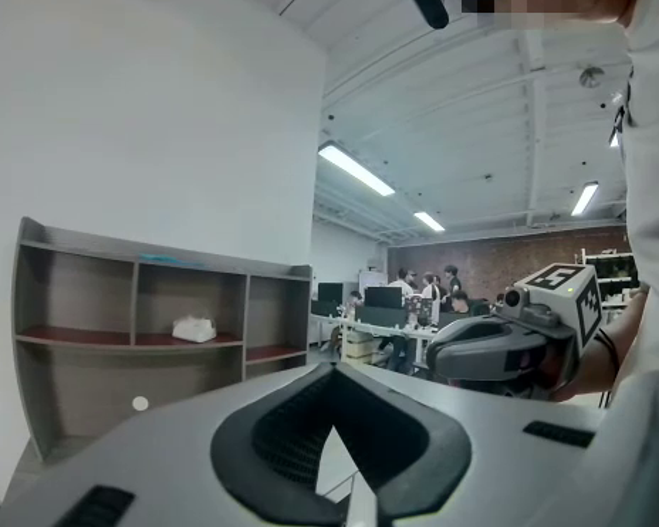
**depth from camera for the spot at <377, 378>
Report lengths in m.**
0.093 meters

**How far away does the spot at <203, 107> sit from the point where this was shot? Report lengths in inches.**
24.6 inches

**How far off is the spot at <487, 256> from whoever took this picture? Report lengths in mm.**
4344 millimeters

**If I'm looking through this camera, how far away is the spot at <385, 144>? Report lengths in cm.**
223.7 centimeters

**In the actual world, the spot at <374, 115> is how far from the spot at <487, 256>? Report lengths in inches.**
169.9 inches

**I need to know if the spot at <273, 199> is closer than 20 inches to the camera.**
no

